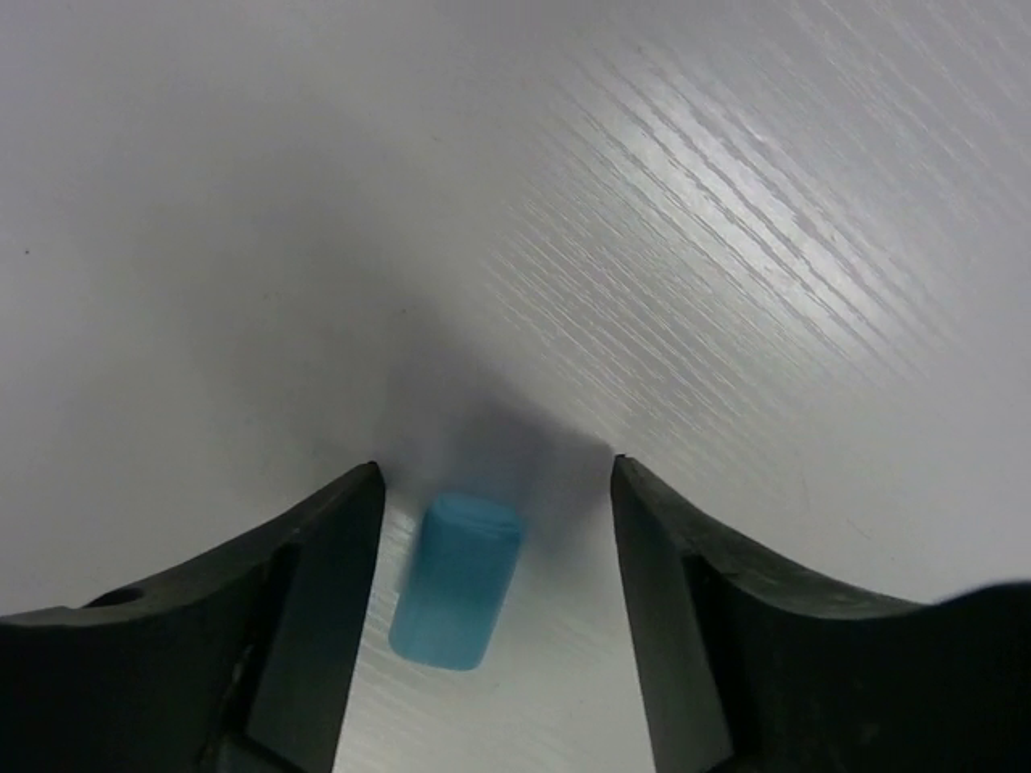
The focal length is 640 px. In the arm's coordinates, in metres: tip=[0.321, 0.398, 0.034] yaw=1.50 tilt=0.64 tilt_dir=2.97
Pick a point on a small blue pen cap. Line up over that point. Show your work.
Small blue pen cap: at (471, 538)
Spot straight below the gripper: (495, 465)
Error right in the image ≈ -0.006 m
Error up in the image ≈ -0.014 m
Image right, in the arm's axes = (cos(yaw), sin(yaw)) = (cos(1.50), sin(1.50)) = (0.071, 0.997)
Image up, in the arm's axes = (-sin(yaw), cos(yaw)) = (-0.997, 0.071)
Move = error right · image right + error up · image up = -0.006 · (0.071, 0.997) + (-0.014) · (-0.997, 0.071) = (0.014, -0.007) m
Target = tip + move = (0.321, 0.398) + (0.014, -0.007) = (0.335, 0.391) m
Length of the move = √(0.014² + (-0.007)²) = 0.016 m
Lined up before the move (within 0.02 m)? 0.016 < 0.02, so yes
